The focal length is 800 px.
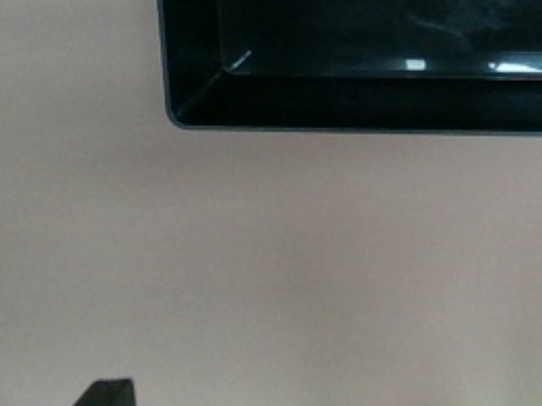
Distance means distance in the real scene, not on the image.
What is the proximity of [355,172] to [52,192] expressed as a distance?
0.259 meters

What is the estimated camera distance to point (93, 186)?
2.334 feet

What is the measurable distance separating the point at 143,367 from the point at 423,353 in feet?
0.837

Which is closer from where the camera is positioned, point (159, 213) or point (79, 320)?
point (159, 213)

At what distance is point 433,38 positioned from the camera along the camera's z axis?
0.592 meters

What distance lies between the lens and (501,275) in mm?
659

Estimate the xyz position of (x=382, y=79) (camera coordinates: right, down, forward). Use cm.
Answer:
(8.6, -9.5, 60.8)

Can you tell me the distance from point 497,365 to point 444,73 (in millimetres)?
269

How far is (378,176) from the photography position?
2.129 feet

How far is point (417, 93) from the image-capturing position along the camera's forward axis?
0.576 m

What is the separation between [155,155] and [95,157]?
5.1 centimetres

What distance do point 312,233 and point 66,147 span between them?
21.5 centimetres

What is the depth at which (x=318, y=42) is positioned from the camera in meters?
0.615

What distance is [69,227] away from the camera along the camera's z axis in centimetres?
73.3

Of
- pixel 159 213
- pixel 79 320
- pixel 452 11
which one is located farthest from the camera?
pixel 79 320

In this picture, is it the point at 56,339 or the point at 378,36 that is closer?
the point at 378,36

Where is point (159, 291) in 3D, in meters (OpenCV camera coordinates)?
(-0.093, 0.075, 0.741)

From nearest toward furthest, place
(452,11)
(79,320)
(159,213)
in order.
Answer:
(452,11) < (159,213) < (79,320)

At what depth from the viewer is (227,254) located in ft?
2.329

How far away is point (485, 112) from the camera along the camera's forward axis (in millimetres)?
538

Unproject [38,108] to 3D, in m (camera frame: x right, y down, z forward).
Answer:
(-0.186, -0.080, 0.692)

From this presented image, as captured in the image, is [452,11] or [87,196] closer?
[452,11]

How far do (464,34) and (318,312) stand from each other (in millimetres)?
276
